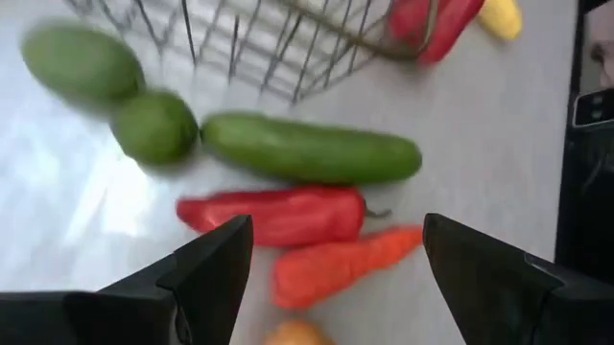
- In the left-right direction, how far is the pepper at (303,216) from the fingers? (in mm)
- left: 14 millimetres
- Left or right: where is the green cucumber at (297,151) relative to the jaws?
- left
